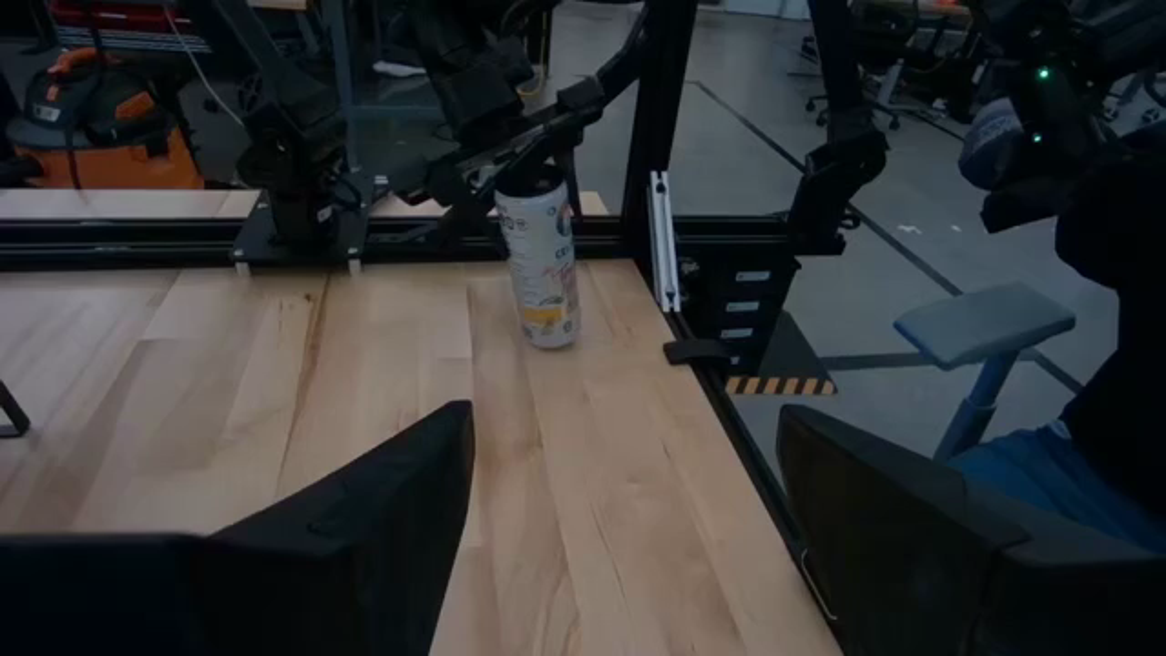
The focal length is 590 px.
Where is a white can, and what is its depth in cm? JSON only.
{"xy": [532, 201], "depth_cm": 44.6}
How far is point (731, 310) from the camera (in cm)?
76.9
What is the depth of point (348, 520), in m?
0.06
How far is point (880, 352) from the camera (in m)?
2.02
